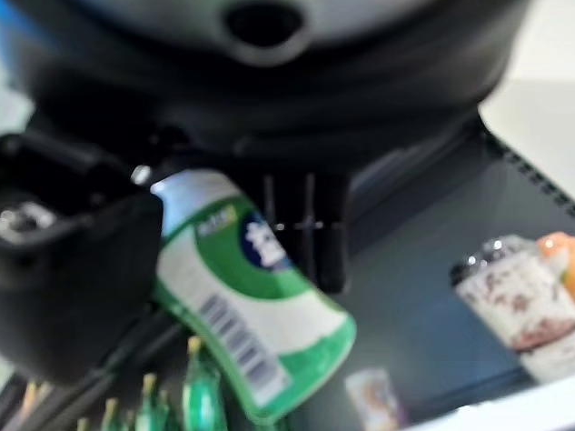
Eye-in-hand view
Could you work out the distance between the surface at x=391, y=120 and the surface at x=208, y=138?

0.042 meters

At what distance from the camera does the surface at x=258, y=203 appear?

0.098 meters

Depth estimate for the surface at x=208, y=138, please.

0.065 meters

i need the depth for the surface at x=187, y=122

0.061 meters

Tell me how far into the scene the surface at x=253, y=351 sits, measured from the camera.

0.069 meters

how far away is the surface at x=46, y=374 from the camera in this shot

0.059 meters

